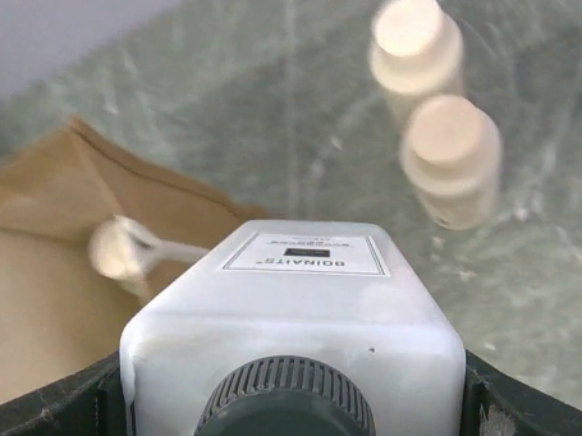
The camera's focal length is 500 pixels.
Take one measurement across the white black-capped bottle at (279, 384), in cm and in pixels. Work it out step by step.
Actual size ≈ 7.3 cm
Endpoints: (123, 384), (463, 384)
Apparent size = 463 - 123 = 340 px
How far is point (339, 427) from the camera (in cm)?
8.7
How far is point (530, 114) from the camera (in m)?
0.461
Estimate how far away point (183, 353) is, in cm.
10.4
